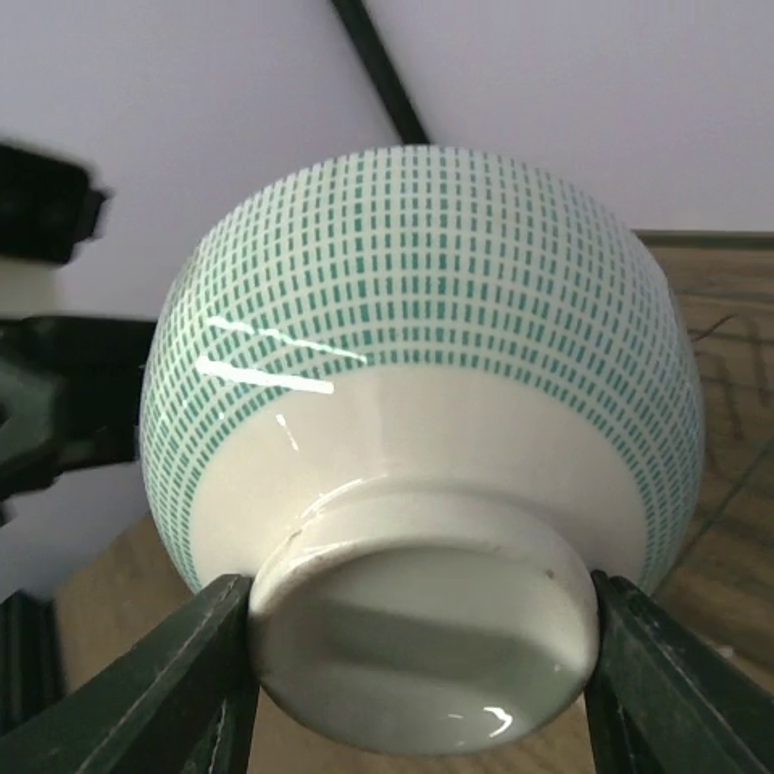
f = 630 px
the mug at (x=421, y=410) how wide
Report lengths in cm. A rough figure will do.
8
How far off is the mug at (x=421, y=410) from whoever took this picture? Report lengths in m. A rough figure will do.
0.08
